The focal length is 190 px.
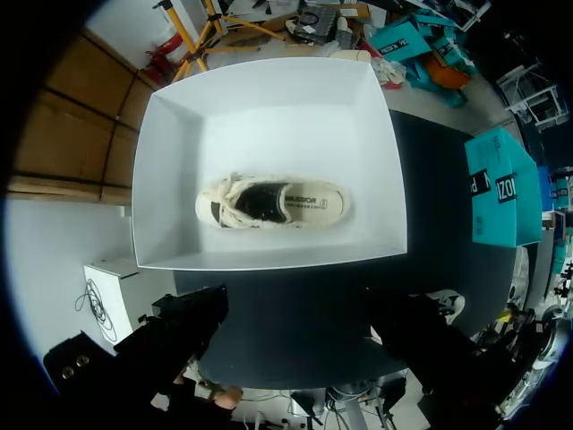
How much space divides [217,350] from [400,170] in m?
0.505

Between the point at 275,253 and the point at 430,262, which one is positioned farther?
the point at 430,262

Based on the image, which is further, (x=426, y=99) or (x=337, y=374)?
(x=426, y=99)

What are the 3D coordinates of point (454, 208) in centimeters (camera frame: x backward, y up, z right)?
(-34.4, 3.1, 40.0)

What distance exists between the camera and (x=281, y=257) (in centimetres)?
26.1

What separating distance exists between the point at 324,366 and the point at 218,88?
617 mm

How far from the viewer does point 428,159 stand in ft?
1.127

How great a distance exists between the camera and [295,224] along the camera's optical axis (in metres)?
0.320

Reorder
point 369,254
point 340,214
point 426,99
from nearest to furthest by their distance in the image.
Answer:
1. point 369,254
2. point 340,214
3. point 426,99

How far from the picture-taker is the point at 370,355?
34.3cm

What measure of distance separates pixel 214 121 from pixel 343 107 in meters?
0.277

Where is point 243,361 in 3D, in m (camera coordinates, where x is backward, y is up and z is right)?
(-0.343, -0.330, -0.117)

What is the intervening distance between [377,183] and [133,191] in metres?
0.376

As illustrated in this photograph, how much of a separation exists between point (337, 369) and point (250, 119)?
1.962 ft

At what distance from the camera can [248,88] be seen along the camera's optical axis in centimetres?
26.8

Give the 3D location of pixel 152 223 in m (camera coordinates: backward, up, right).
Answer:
(-0.249, -0.004, -0.233)

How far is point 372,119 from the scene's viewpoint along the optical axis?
9.81 inches

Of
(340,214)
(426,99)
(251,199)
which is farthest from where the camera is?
(426,99)

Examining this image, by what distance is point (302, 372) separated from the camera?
0.343 meters

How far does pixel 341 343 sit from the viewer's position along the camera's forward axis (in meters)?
0.343

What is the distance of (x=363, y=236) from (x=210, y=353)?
0.445 meters

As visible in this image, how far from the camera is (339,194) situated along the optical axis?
0.315 m

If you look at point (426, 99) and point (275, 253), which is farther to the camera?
point (426, 99)
